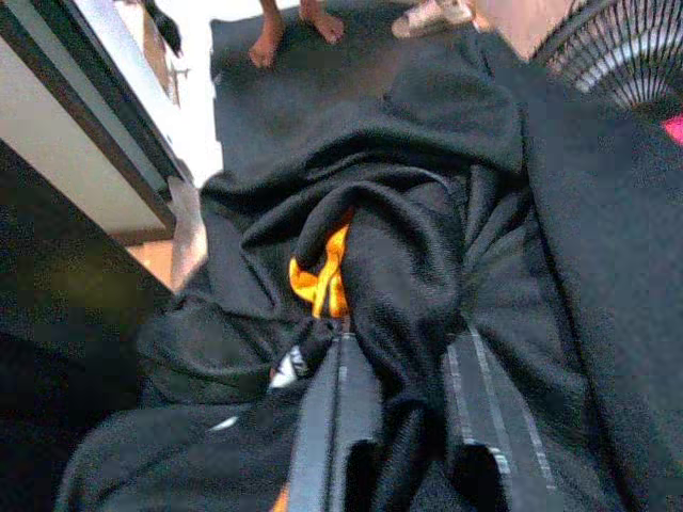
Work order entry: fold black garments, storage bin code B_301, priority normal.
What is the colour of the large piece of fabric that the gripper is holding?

Black

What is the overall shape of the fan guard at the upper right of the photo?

Round

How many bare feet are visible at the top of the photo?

Two

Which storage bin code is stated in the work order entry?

B_301

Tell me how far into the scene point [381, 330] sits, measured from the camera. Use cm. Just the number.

9.2

